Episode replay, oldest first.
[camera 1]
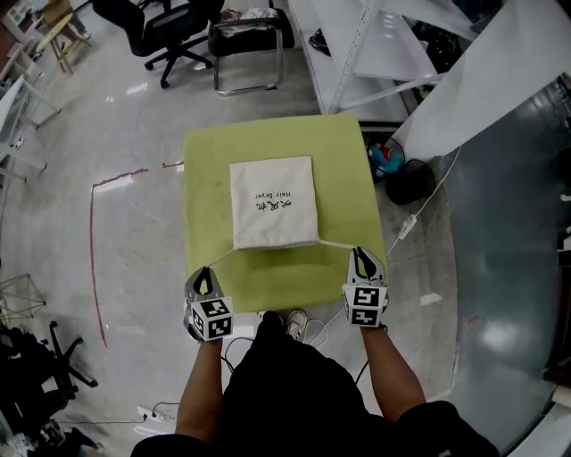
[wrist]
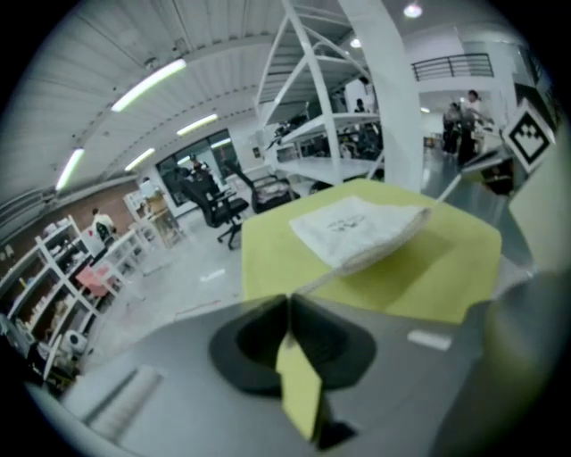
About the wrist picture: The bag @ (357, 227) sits 287 millimeters from the camera.
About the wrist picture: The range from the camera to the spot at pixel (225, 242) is 1880 millimeters.
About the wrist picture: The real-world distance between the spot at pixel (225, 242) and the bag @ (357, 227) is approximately 1925 millimeters.
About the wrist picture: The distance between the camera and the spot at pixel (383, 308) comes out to 151 millimeters.
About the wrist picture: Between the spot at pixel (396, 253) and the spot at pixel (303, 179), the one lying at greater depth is the spot at pixel (303, 179).
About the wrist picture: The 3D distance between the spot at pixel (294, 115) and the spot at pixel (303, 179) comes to 1347 millimeters.
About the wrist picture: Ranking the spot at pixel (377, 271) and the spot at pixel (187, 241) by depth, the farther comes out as the spot at pixel (187, 241).
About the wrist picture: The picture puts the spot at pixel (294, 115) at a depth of 1774 millimeters.
